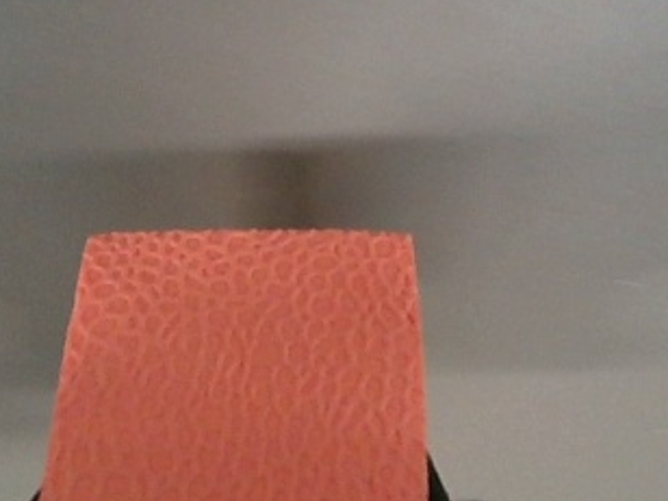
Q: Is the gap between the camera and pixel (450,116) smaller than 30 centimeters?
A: Yes.
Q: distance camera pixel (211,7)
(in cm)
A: 16.8 centimeters.
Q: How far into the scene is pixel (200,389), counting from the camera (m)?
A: 0.137 meters.
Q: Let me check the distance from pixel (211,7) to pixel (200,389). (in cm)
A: 7.9 centimeters.
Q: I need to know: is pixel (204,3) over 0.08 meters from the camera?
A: Yes.
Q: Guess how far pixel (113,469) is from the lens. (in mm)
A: 128 millimeters.
